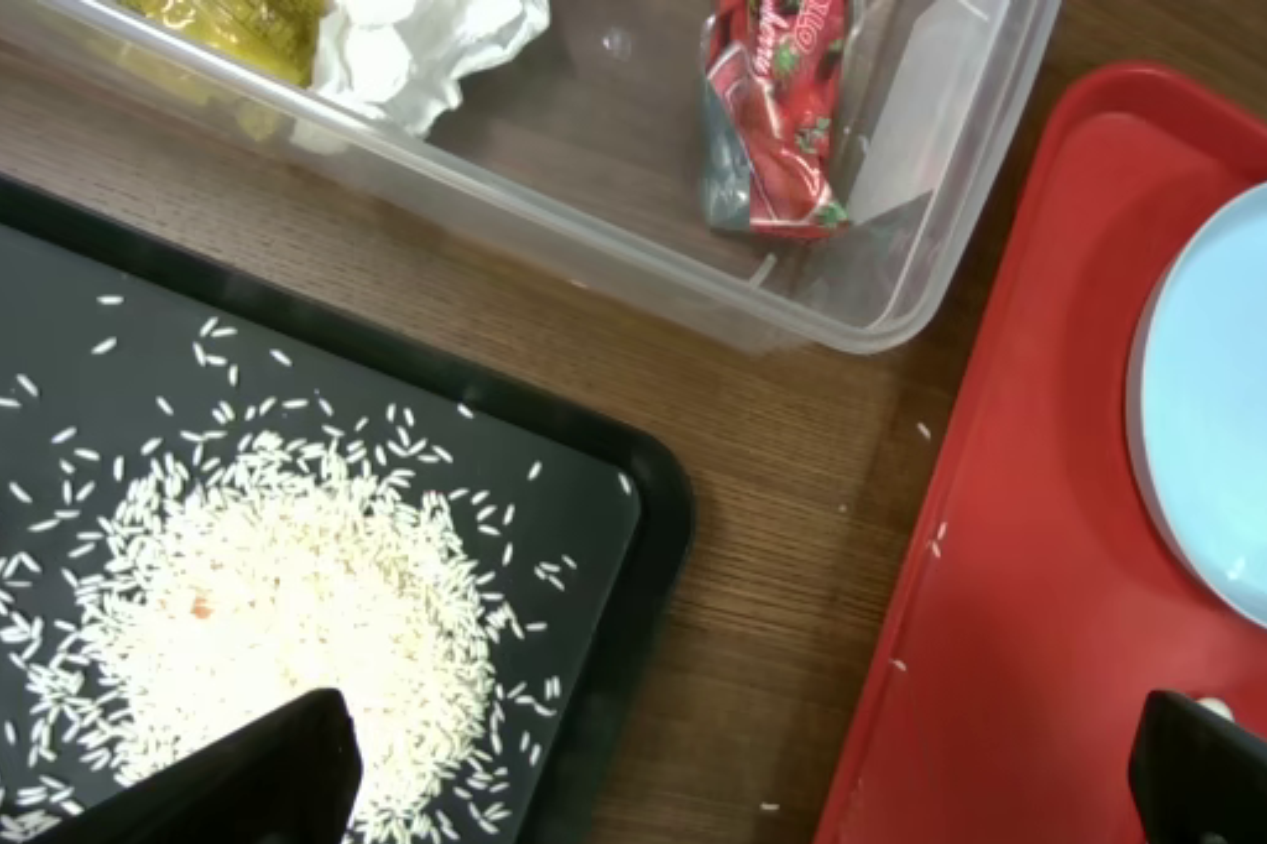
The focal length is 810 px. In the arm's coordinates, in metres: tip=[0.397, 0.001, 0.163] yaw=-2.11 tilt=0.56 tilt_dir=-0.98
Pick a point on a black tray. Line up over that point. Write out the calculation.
Black tray: at (642, 528)
Spot straight below the gripper: (611, 572)
Offset right in the picture ≈ 0.009 m
Offset up in the picture ≈ 0.014 m
Picture right, in the arm's axes = (cos(yaw), sin(yaw)) = (cos(-2.11), sin(-2.11)) = (-0.513, -0.858)
Picture up, in the arm's axes = (-sin(yaw), cos(yaw)) = (0.858, -0.513)
Move = offset right × picture right + offset up × picture up = 0.009 × (-0.513, -0.858) + 0.014 × (0.858, -0.513) = (0.007, -0.015) m
New position = tip + move = (0.397, 0.001) + (0.007, -0.015) = (0.404, -0.014) m
Length of the move = √(0.007² + (-0.015)²) = 0.017 m
Already lined up (within 0.02 m)? 0.017 < 0.02, so yes
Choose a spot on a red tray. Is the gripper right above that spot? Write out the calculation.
Red tray: at (1050, 617)
Spot straight below the gripper: (611, 572)
Offset right in the picture ≈ 0.165 m
Offset up in the picture ≈ -0.020 m
Picture right, in the arm's axes = (cos(yaw), sin(yaw)) = (cos(-2.11), sin(-2.11)) = (-0.513, -0.858)
Picture up, in the arm's axes = (-sin(yaw), cos(yaw)) = (0.858, -0.513)
Move = offset right × picture right + offset up × picture up = 0.165 × (-0.513, -0.858) + (-0.020) × (0.858, -0.513) = (-0.102, -0.131) m
New position = tip + move = (0.397, 0.001) + (-0.102, -0.131) = (0.295, -0.130) m
Length of the move = √((-0.102)² + (-0.131)²) = 0.166 m
Lined up (within 0.02 m)? 0.166 ≥ 0.02, so no
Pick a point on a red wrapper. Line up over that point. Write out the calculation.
Red wrapper: at (775, 38)
Spot straight below the gripper: (611, 572)
Offset right in the picture ≈ 0.044 m
Offset up in the picture ≈ 0.168 m
Picture right, in the arm's axes = (cos(yaw), sin(yaw)) = (cos(-2.11), sin(-2.11)) = (-0.513, -0.858)
Picture up, in the arm's axes = (-sin(yaw), cos(yaw)) = (0.858, -0.513)
Move = offset right × picture right + offset up × picture up = 0.044 × (-0.513, -0.858) + 0.168 × (0.858, -0.513) = (0.122, -0.124) m
New position = tip + move = (0.397, 0.001) + (0.122, -0.124) = (0.519, -0.123) m
Length of the move = √(0.122² + (-0.124)²) = 0.174 m
Already lined up (within 0.02 m)? 0.174 ≥ 0.02, so no
